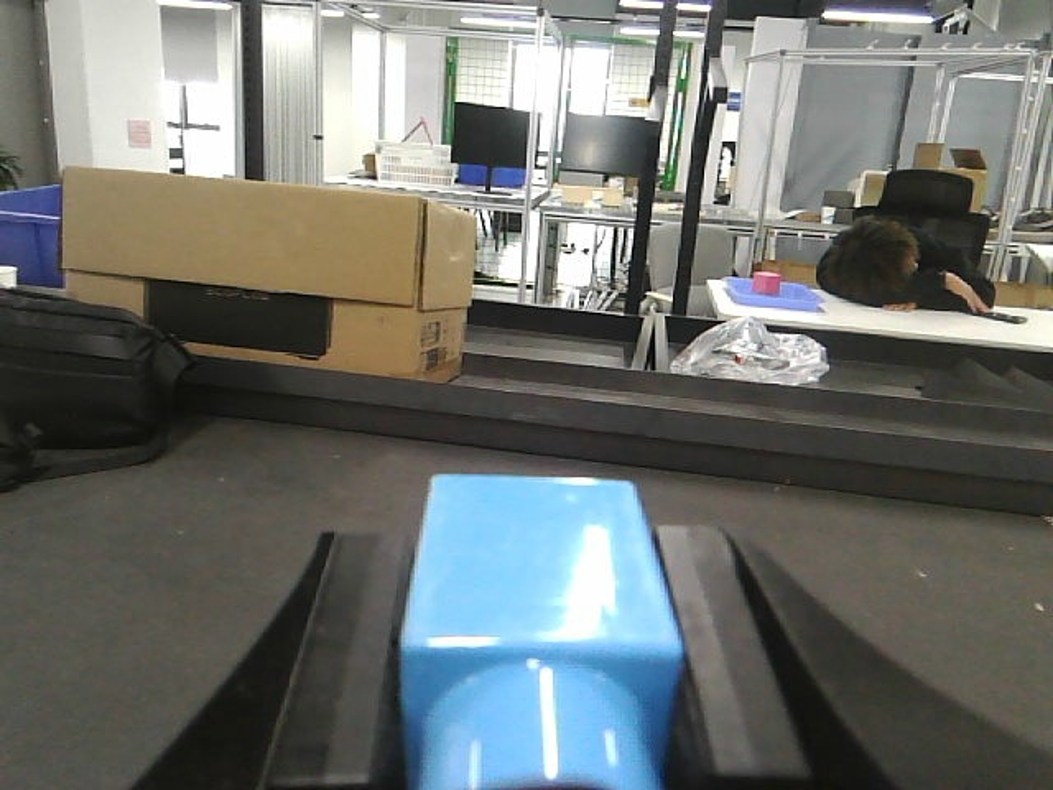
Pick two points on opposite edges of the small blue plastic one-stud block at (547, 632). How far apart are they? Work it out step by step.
True size ≈ 2.9 cm
Edge pixels: (402, 632), (678, 632)
Apparent size = 678 − 402 = 276 px
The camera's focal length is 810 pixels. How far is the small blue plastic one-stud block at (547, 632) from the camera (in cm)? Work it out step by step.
Depth = focal length × true size ÷ apparent size = 810 × 2.9 ÷ 276 = 8.5 cm
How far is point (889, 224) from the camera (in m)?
2.122
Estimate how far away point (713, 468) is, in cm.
91.7
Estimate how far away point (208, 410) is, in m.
1.001
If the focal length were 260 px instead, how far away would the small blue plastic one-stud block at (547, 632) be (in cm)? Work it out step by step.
Depth = focal length × true size ÷ apparent size = 260 × 2.9 ÷ 276 = 2.7 cm
